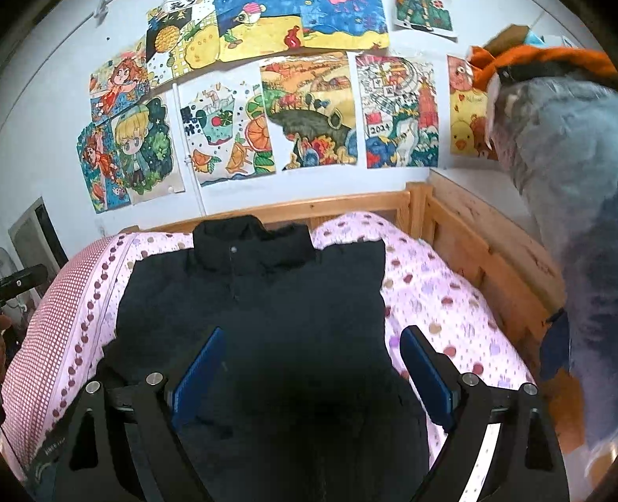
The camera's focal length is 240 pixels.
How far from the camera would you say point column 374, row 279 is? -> The camera is separated from point column 374, row 279 by 358 mm.
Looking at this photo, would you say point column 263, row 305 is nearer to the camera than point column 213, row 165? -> yes
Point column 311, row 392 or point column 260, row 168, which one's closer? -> Of point column 311, row 392 and point column 260, row 168, the one nearer the lens is point column 311, row 392.
